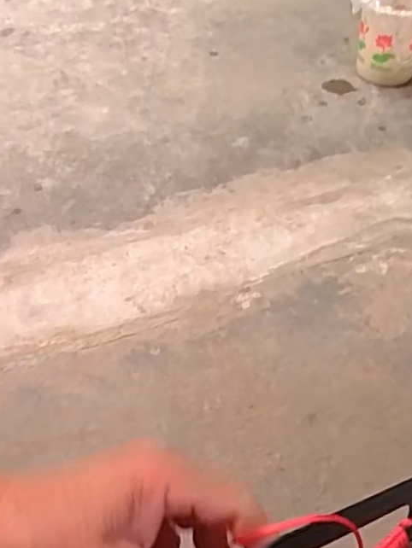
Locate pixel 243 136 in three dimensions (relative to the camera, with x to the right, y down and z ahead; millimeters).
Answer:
(95, -354, 1409)

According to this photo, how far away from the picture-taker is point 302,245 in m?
1.133

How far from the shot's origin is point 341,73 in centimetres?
158.8

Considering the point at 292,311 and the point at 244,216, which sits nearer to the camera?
the point at 292,311

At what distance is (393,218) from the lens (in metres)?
1.182

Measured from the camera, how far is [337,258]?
110.5cm

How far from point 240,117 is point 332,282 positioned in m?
0.600

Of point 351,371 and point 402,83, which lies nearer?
point 351,371

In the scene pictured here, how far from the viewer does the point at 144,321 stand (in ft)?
3.354

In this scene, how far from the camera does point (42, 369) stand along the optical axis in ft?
3.132

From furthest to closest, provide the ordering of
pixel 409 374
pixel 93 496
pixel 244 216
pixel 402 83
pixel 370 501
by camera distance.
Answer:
pixel 402 83 > pixel 244 216 > pixel 409 374 > pixel 370 501 > pixel 93 496

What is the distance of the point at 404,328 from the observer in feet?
3.247

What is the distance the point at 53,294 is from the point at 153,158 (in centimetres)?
44.6

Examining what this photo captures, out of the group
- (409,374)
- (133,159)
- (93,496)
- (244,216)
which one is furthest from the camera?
(133,159)

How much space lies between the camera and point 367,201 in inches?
48.23

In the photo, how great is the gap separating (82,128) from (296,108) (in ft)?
1.864

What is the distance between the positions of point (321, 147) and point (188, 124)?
1.155 feet

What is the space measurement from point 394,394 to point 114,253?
59.5cm

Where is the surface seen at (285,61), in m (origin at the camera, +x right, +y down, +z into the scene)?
(0.237, -0.635, 1.623)

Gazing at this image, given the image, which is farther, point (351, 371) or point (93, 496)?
point (351, 371)

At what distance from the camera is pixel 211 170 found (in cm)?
134.6

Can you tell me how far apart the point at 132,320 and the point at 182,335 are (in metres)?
0.100

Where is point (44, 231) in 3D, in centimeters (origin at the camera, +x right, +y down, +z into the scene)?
(-34.5, -9.1, 120.1)
